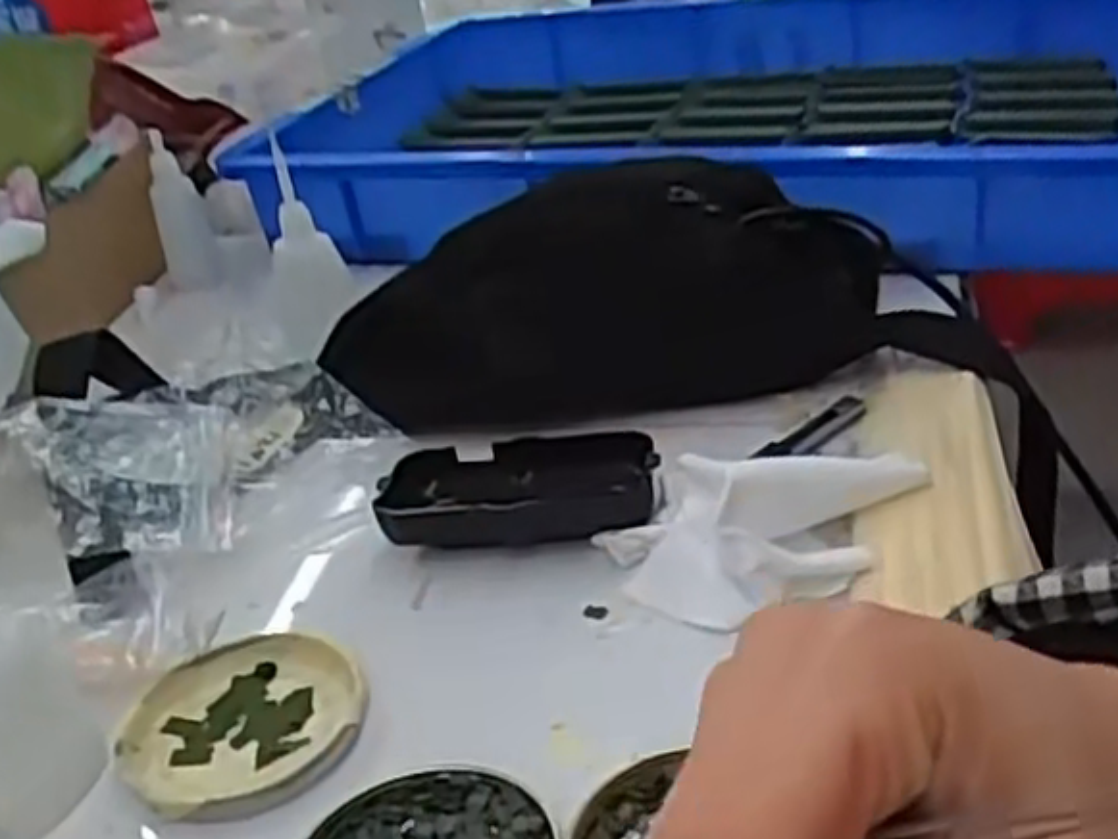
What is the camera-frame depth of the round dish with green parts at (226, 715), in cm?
42.3
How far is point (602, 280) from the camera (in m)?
0.551
